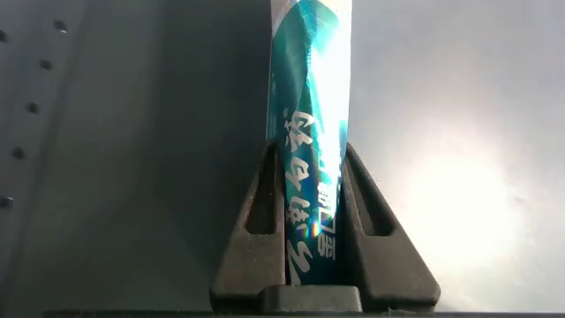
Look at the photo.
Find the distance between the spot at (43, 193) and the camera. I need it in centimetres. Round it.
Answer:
14 cm
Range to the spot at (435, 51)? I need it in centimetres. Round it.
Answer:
15 cm
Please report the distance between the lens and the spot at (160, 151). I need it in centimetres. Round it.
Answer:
15 cm
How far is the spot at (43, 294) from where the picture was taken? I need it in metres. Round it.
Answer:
0.13 m
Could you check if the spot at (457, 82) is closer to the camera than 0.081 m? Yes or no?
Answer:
no
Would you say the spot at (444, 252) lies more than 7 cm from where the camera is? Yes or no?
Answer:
yes
